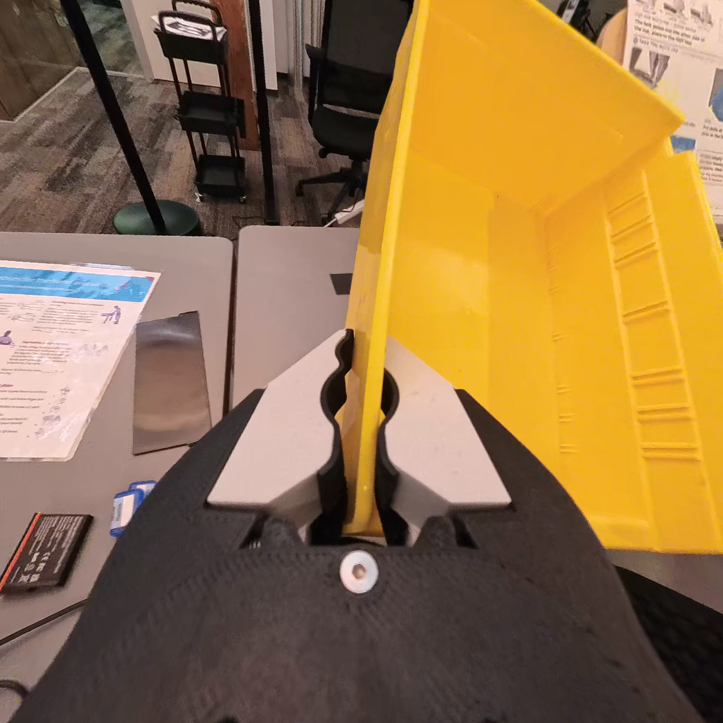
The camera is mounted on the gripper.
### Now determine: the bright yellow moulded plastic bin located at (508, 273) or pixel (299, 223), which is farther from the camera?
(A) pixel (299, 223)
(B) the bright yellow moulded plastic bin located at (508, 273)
(A)

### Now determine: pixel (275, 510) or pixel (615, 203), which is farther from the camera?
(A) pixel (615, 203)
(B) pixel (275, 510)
(A)

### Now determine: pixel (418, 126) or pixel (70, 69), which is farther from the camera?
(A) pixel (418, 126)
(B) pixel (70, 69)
(B)

